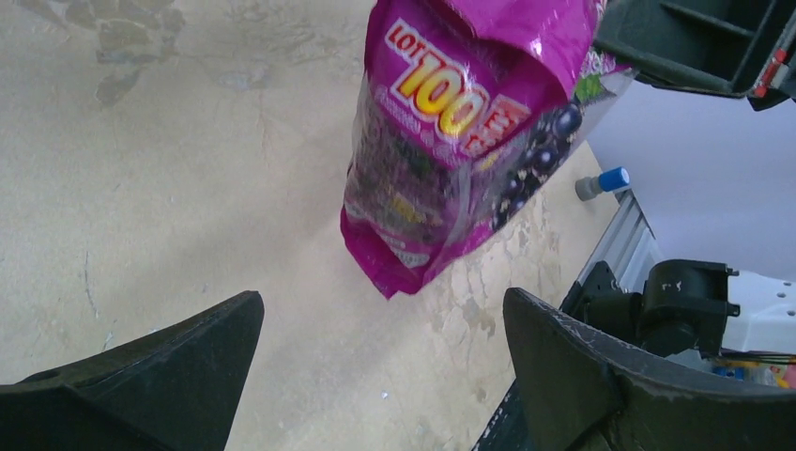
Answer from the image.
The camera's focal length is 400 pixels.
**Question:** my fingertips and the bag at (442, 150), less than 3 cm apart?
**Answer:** no

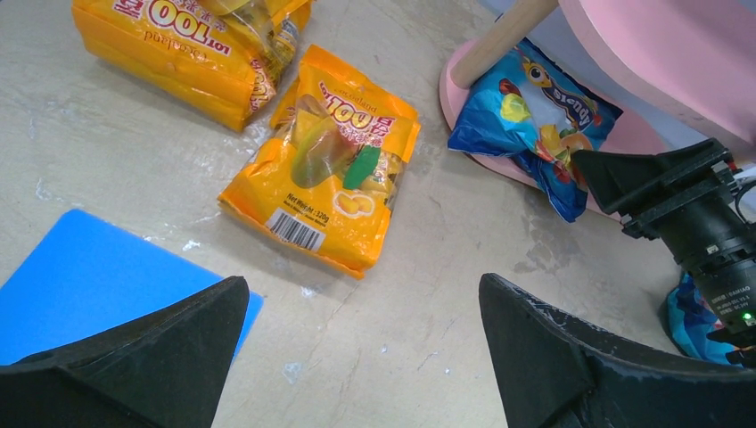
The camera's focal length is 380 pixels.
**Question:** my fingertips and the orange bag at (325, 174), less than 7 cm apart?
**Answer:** no

